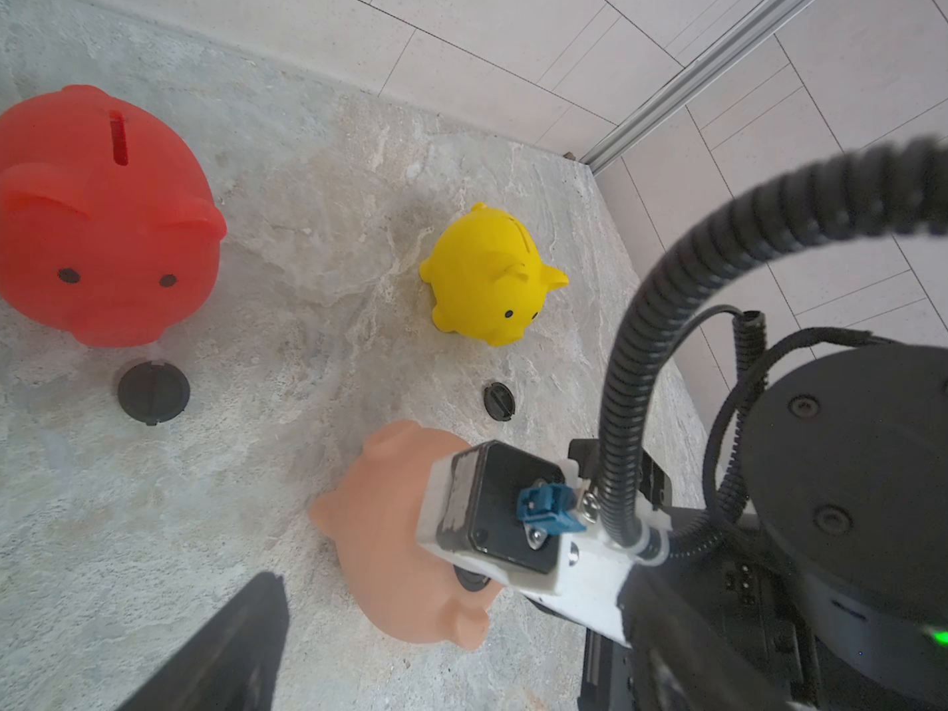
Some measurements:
A list sorted from nearest to farthest from the camera puts the yellow piggy bank before the red pig. Is that order wrong or correct? wrong
Dragging both straight at the camera, does the yellow piggy bank reach it before the red pig? no
Suppose wrapping paper unrolled sideways across the frame reached the red pig first and the yellow piggy bank second. Which edge, left or right, did it start at? left
Scanning this image right to left, as in Arabic, would you reach the red pig before or after the centre? after
